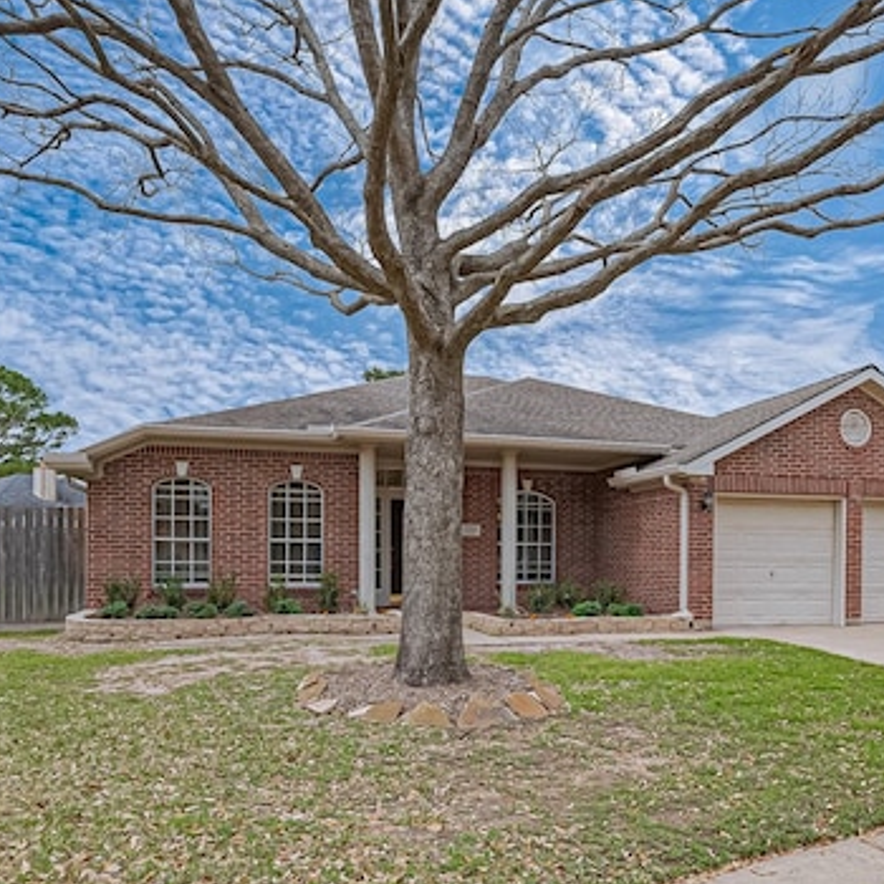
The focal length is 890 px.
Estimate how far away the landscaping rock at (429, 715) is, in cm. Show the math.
Opposite edges: (401, 719), (451, 722)
True size ~ 35.0 cm
Size in pixels = sqrt((451 - 401)**2 + (722 - 719)**2) = 50 px
Distance = focal length * true size / size in pixels = 890 * 35.0 / 50 = 623.0 cm
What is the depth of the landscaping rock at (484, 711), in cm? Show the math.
Opposite edges: (456, 720), (512, 715)
True size ~ 40.1 cm
Size in pixels = sqrt((512 - 456)**2 + (720 - 715)**2) = 56 px
Distance = focal length * true size / size in pixels = 890 * 40.1 / 56 = 637.3 cm
